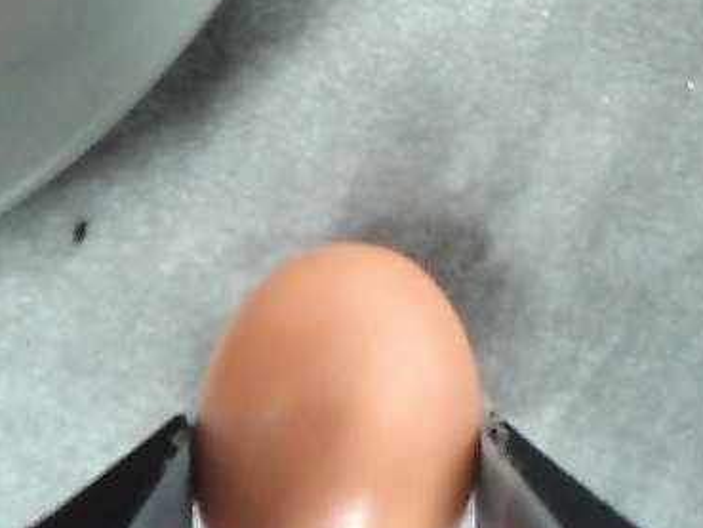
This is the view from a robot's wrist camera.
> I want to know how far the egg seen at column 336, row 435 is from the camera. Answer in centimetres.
11 cm.
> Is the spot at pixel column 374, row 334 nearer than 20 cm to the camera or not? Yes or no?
Yes.
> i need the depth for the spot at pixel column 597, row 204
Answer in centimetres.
15 cm.
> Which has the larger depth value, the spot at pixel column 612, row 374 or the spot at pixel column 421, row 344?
The spot at pixel column 612, row 374.
